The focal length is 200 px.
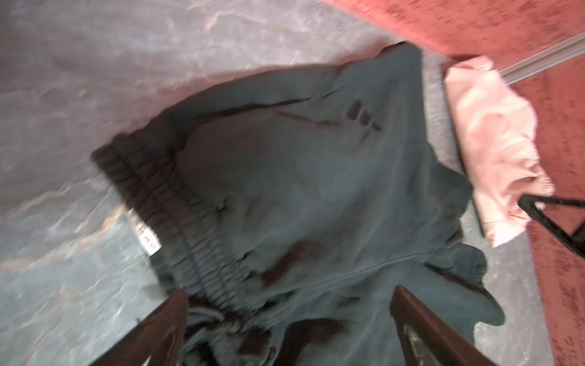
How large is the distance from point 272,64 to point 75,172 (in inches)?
8.32

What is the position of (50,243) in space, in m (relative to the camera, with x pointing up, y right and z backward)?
(-0.041, -0.169, -0.144)

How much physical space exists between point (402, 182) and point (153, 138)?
0.300 m

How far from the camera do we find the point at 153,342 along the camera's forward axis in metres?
0.071

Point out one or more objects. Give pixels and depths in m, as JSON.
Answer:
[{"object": "pink shorts", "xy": [493, 143], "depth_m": 0.428}]

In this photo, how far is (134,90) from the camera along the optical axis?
7.11 inches

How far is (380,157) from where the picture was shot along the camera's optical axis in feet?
0.896

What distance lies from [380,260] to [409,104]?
21.6cm

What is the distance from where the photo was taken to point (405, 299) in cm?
8.4

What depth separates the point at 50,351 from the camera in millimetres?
137

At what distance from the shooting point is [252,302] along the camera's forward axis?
0.174 meters

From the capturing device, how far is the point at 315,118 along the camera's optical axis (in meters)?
0.236

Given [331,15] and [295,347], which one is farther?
[331,15]

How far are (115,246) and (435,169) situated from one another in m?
0.416

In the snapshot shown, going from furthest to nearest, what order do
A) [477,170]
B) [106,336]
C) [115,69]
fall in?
[477,170] → [115,69] → [106,336]

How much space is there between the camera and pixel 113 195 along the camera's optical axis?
16.4cm

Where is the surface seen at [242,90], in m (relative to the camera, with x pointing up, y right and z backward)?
(0.084, -0.048, -0.204)

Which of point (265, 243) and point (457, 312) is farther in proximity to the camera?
point (457, 312)
